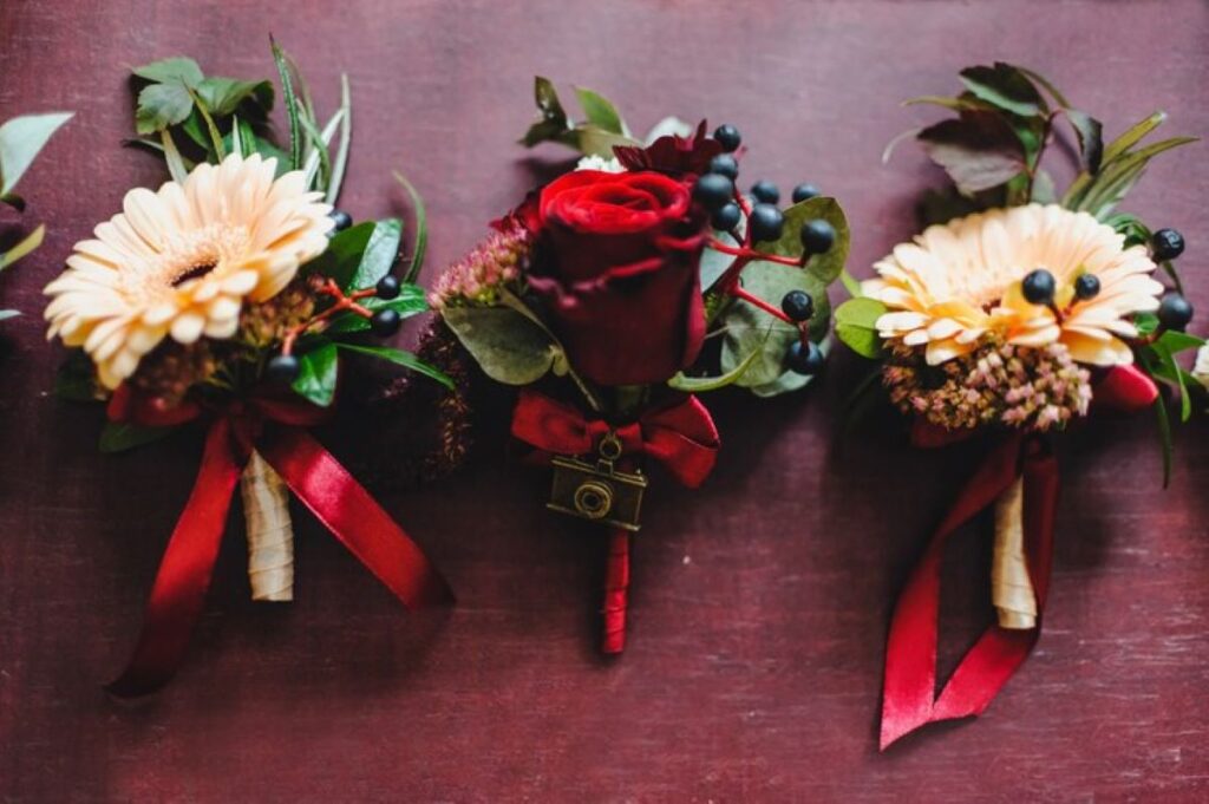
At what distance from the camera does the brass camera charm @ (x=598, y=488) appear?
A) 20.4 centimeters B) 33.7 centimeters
B
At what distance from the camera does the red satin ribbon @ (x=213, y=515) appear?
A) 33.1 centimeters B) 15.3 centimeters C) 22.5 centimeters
A
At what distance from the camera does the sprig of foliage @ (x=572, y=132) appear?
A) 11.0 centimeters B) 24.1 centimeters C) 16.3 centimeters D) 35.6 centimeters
D
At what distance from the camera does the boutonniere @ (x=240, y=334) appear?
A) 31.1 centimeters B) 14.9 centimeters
A
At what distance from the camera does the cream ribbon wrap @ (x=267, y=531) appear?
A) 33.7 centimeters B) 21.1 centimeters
A
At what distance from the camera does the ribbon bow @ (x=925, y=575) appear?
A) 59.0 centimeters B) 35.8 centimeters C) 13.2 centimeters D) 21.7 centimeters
B
